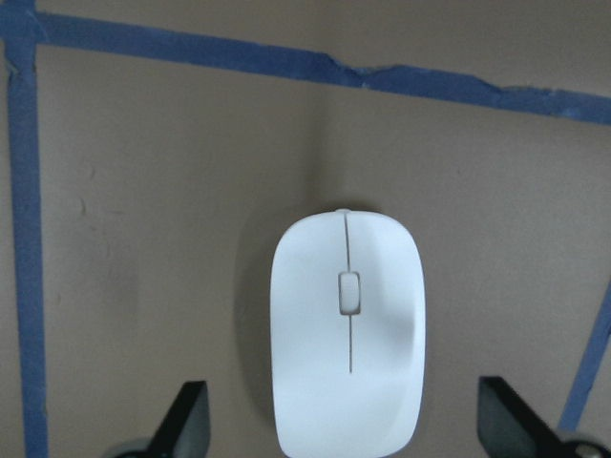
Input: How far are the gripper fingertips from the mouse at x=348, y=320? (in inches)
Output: 1.0 in.
